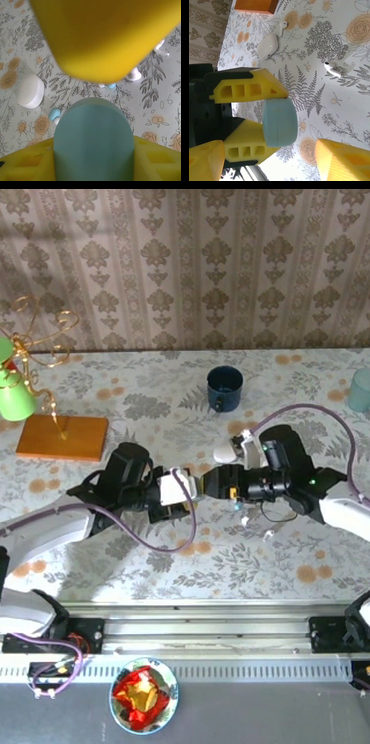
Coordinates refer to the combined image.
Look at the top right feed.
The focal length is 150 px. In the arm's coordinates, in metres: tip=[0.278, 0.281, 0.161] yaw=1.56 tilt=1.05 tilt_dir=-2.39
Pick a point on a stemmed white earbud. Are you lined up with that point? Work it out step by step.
Stemmed white earbud: at (333, 68)
Spot straight below the gripper: (359, 135)
Gap right in the picture ~ -0.020 m
Gap up in the picture ~ 0.095 m
Picture right, in the arm's axes = (cos(yaw), sin(yaw)) = (cos(1.56), sin(1.56)) = (0.011, 1.000)
Picture up, in the arm's axes = (-sin(yaw), cos(yaw)) = (-1.000, 0.011)
Move = gap right * picture right + gap up * picture up = -0.020 * (0.011, 1.000) + 0.095 * (-1.000, 0.011) = (-0.095, -0.019) m
New position = tip + move = (0.278, 0.281) + (-0.095, -0.019) = (0.183, 0.262) m
Length of the move = sqrt((-0.095)**2 + (-0.019)**2) = 0.097 m
Lined up (within 0.02 m)? 0.097 >= 0.02, so no
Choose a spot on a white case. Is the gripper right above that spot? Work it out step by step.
White case: at (267, 46)
Spot straight below the gripper: (359, 135)
Gap right in the picture ~ -0.146 m
Gap up in the picture ~ 0.183 m
Picture right, in the arm's axes = (cos(yaw), sin(yaw)) = (cos(1.56), sin(1.56)) = (0.011, 1.000)
Picture up, in the arm's axes = (-sin(yaw), cos(yaw)) = (-1.000, 0.011)
Move = gap right * picture right + gap up * picture up = -0.146 * (0.011, 1.000) + 0.183 * (-1.000, 0.011) = (-0.185, -0.144) m
New position = tip + move = (0.278, 0.281) + (-0.185, -0.144) = (0.093, 0.137) m
Length of the move = sqrt((-0.185)**2 + (-0.144)**2) = 0.234 m
Lined up (within 0.02 m)? 0.234 >= 0.02, so no
